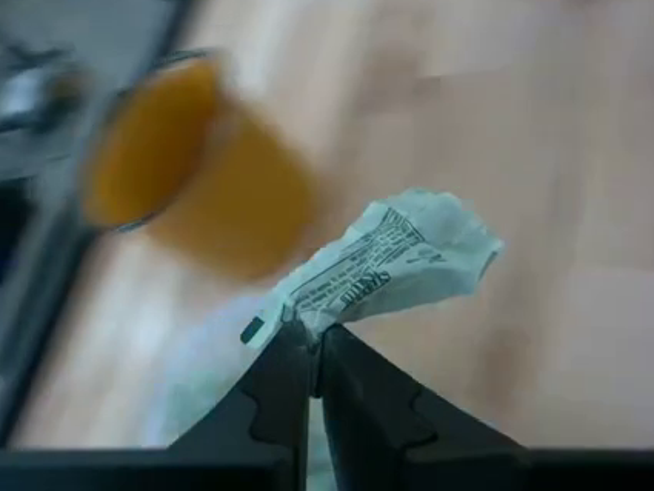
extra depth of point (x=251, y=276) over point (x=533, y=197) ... 0.061 metres
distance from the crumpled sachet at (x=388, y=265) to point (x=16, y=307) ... 2.529 metres
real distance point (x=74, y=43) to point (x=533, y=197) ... 3.489 metres
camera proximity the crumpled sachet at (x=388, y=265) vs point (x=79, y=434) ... The crumpled sachet at (x=388, y=265)
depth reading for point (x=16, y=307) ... 2.157 metres
